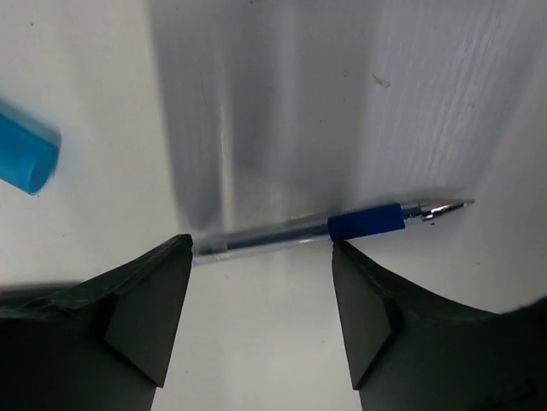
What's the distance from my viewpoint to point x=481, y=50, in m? 0.098 metres.
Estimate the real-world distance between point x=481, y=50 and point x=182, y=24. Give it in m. 0.092 metres.
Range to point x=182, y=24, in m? 0.106 metres.
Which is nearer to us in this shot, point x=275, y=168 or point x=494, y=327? Point x=494, y=327.
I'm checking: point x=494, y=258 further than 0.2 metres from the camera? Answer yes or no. No.
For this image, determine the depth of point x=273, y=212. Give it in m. 0.144 metres.
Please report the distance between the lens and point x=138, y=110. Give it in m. 0.126 metres.
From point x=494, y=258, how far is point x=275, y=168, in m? 0.100 metres.
